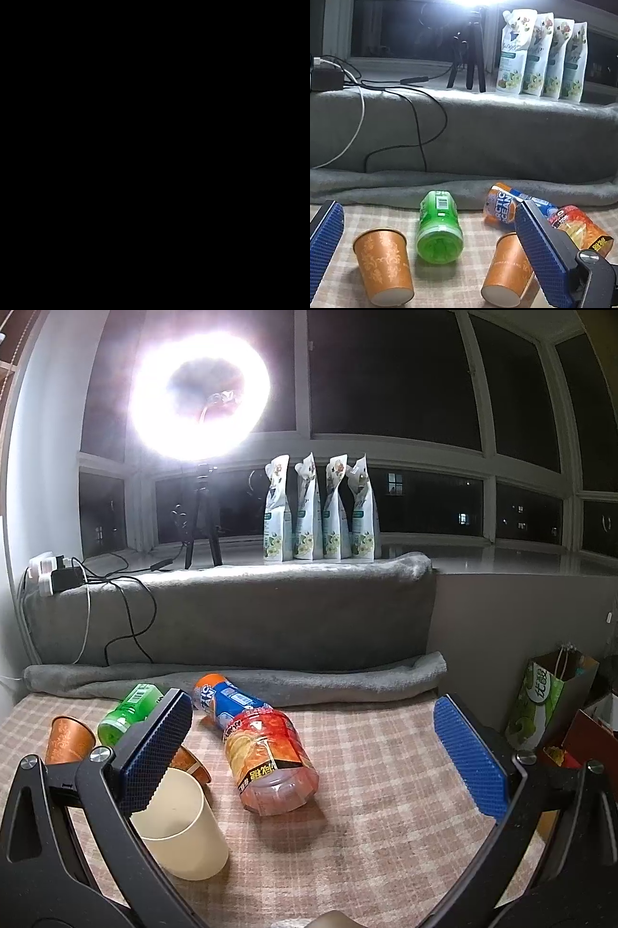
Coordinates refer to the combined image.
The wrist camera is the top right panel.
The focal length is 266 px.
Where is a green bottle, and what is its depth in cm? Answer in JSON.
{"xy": [439, 227], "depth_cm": 33.4}
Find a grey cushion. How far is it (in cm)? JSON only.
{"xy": [499, 137], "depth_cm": 49.5}
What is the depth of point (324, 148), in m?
0.48
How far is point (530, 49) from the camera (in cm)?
64.6
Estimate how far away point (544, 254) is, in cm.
7.9
